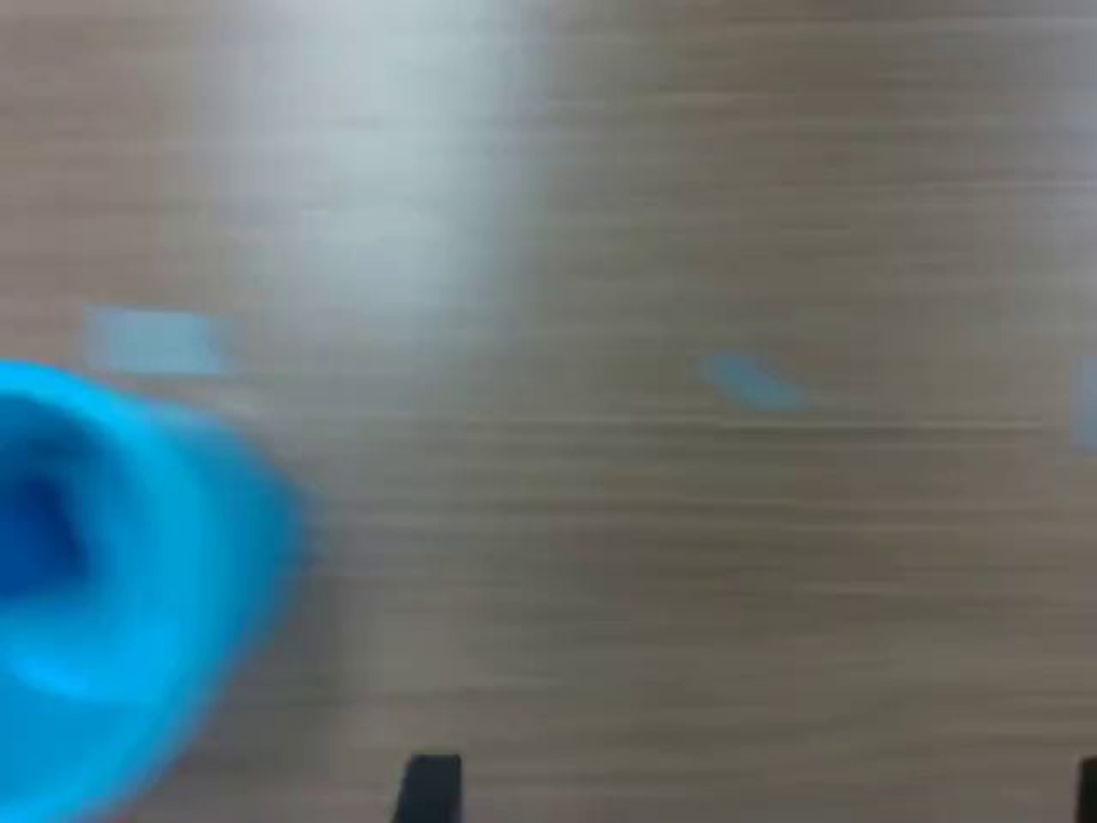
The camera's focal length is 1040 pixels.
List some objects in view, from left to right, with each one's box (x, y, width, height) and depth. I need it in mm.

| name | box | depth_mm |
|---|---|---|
| blue plastic cup | [0, 363, 297, 460] | 282 |
| light blue tape piece | [84, 307, 147, 68] | 286 |
| light blue tape piece | [703, 353, 103, 59] | 278 |
| light blue tape piece | [1071, 357, 26, 94] | 275 |

